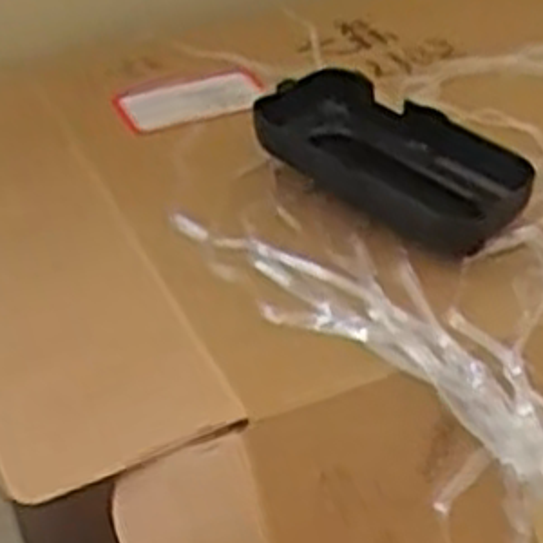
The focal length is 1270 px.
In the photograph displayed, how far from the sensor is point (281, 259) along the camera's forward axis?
0.431 meters

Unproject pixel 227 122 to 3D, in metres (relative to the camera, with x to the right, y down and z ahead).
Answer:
(-0.018, -0.064, 0.557)

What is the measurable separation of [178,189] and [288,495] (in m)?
0.141

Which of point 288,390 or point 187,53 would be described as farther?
point 187,53

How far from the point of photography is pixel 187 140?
540mm

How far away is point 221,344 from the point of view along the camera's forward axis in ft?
1.410

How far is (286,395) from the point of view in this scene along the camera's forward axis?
1.358 feet

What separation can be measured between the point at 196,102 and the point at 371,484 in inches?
8.53

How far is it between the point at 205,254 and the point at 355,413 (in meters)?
0.085

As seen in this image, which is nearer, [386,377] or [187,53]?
[386,377]

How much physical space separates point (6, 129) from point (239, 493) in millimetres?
220

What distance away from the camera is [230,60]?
0.582 meters

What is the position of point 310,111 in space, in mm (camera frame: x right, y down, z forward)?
(16, -64, 513)

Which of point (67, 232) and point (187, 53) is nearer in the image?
point (67, 232)

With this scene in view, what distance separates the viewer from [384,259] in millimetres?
455

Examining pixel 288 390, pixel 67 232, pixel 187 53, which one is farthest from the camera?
pixel 187 53

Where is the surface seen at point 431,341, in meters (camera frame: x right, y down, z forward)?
(0.052, 0.023, 0.412)

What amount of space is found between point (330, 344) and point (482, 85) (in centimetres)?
20.7

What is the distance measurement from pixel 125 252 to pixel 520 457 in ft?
0.552

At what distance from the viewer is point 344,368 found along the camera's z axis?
415 mm

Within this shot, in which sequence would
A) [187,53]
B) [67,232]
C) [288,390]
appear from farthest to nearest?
[187,53] → [67,232] → [288,390]

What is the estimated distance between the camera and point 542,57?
1.866ft

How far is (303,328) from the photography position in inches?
16.49
